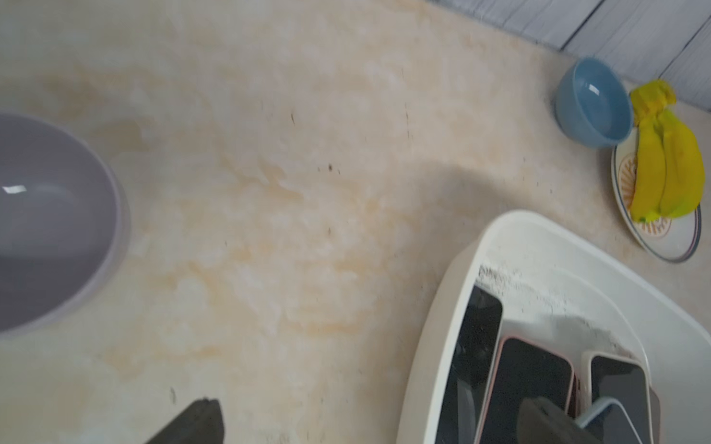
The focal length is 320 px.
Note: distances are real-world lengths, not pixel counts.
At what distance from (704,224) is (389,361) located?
0.62 meters

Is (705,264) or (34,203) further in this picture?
(705,264)

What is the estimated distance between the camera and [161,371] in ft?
0.74

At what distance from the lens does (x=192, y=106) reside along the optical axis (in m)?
0.27

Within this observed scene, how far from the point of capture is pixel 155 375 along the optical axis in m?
0.22

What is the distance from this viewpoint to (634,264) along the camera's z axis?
17.27 inches

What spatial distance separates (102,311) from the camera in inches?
8.65

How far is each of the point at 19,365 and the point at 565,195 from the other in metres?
0.54

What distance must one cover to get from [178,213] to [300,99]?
0.15m

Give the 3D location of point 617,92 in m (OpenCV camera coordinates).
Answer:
(0.358, -0.167, 0.437)

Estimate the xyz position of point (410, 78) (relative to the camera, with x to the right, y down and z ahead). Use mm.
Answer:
(63, -152, 365)

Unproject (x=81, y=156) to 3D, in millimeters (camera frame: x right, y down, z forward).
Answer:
(-169, -38, 202)

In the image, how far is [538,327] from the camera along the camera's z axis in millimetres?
349

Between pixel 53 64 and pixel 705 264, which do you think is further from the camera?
pixel 705 264

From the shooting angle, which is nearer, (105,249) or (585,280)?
(105,249)

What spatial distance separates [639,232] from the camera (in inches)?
17.26

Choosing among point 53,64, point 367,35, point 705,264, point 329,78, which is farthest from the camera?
point 705,264

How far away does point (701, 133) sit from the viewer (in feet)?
1.97

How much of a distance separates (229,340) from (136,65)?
219mm

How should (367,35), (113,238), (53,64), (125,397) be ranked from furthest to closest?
(367,35), (53,64), (125,397), (113,238)

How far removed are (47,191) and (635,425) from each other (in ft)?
1.80

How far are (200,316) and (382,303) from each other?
0.15 meters

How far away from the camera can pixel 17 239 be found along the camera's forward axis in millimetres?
210
